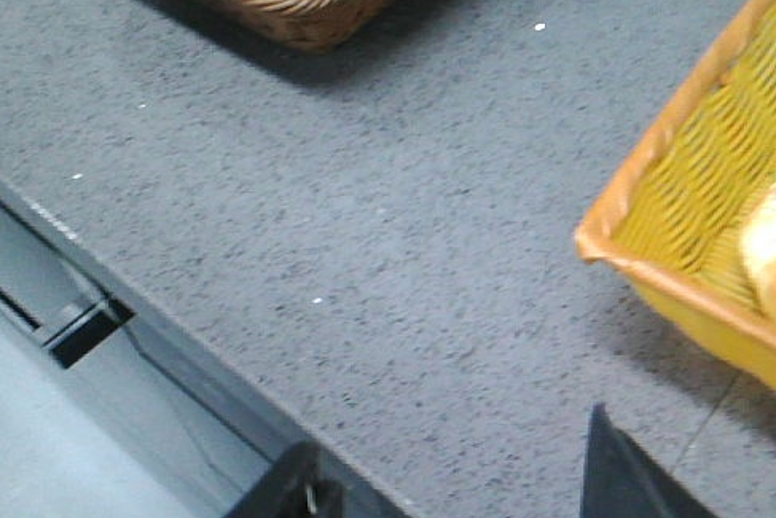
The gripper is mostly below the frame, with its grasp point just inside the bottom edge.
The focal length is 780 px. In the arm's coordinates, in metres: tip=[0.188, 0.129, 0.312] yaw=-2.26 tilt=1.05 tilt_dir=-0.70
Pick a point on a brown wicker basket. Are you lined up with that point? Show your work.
Brown wicker basket: pixel (284, 3)
Going straight down, the gripper lands: below the picture
Error right in the picture: about -0.084 m
Error up in the picture: about 0.327 m
Picture right, in the arm's axes = (cos(yaw), sin(yaw)) = (cos(-2.26), sin(-2.26)) = (-0.636, -0.772)
Picture up, in the arm's axes = (-sin(yaw), cos(yaw)) = (0.772, -0.636)
Move = error right * picture right + error up * picture up = -0.084 * (-0.636, -0.772) + 0.327 * (0.772, -0.636) = (0.306, -0.143) m
Goal = tip + move = (0.188, 0.129) + (0.306, -0.143) = (0.494, -0.014) m
Length of the move = sqrt(0.306^2 + (-0.143)^2) = 0.338 m
Lined up (within 0.02 m)? 0.338 >= 0.02, so no
